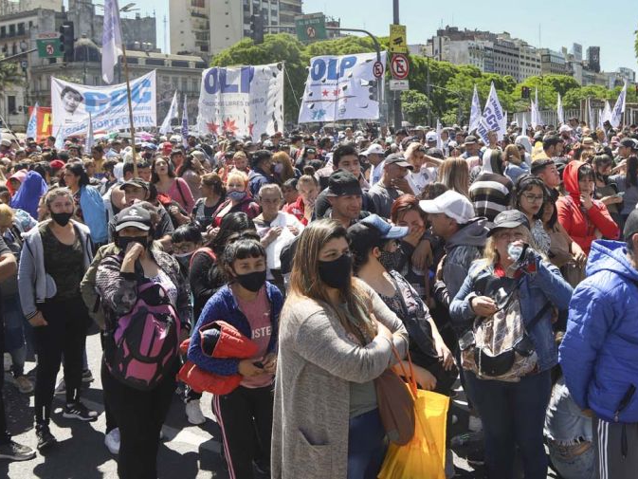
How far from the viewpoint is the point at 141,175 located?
9569mm

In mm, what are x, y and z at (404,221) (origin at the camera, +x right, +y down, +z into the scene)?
(561, -119, 5187)

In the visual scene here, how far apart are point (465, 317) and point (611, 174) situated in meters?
7.56

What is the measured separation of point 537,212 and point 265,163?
4242 mm

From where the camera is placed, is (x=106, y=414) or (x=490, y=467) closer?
(x=490, y=467)

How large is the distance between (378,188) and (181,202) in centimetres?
304

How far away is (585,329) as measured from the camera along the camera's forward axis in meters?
3.39

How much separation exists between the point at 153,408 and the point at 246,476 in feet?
2.18

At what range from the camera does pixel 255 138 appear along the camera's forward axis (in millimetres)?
19043

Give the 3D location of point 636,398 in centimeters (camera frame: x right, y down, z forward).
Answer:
(136, 68, 334)

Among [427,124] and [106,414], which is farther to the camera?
[427,124]

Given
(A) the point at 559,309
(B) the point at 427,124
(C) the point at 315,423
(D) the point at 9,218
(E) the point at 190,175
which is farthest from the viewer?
(B) the point at 427,124

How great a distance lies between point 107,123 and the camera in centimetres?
1797

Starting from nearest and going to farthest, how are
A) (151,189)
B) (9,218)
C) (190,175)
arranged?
(9,218)
(151,189)
(190,175)

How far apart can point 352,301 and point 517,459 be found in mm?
2283

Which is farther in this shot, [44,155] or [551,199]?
[44,155]

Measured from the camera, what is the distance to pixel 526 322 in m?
4.02

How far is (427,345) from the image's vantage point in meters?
4.15

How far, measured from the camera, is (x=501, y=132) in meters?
17.3

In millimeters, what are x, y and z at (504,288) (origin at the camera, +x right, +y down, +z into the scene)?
(961, 255, 4058)

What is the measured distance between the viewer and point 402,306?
4086 mm

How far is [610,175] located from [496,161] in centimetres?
259

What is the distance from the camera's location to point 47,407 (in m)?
5.80
